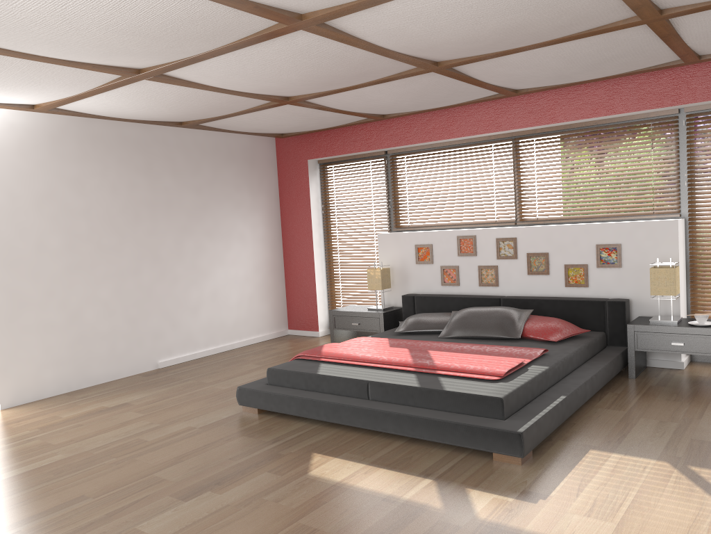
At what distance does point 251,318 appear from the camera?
718 centimetres

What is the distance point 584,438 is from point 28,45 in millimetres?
3736

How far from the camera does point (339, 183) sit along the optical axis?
729 cm

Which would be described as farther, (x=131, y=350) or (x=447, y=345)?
(x=131, y=350)

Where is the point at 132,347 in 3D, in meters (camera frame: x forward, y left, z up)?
(5.93, 2.15, -0.77)

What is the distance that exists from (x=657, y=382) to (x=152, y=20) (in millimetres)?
4176

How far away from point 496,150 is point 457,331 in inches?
76.3

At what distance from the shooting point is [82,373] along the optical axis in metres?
5.53

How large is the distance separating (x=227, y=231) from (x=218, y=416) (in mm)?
2900

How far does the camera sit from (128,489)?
3.26 m

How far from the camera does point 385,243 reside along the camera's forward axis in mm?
6561

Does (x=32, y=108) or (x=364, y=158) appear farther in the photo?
(x=364, y=158)

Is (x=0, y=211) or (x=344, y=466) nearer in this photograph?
(x=344, y=466)

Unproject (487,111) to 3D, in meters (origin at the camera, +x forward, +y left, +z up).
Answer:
(5.85, -1.25, 1.47)

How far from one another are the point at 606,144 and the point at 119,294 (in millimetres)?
4667

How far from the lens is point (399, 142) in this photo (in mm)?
6459

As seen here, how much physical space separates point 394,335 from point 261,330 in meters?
2.33

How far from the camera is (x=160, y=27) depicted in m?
3.00

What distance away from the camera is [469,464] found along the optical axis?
3304 millimetres

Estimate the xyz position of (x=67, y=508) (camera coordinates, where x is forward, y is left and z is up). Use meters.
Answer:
(3.07, 1.44, -1.20)

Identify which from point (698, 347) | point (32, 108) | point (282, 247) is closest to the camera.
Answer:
point (698, 347)

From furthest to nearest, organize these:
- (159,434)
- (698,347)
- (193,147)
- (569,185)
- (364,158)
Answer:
(364,158), (193,147), (569,185), (698,347), (159,434)

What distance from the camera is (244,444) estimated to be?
382 cm
